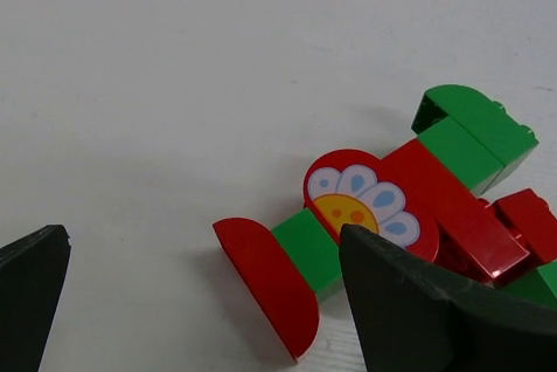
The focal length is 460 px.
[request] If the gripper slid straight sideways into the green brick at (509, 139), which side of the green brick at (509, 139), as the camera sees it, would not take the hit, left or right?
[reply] Right
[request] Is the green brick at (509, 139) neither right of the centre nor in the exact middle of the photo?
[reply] No
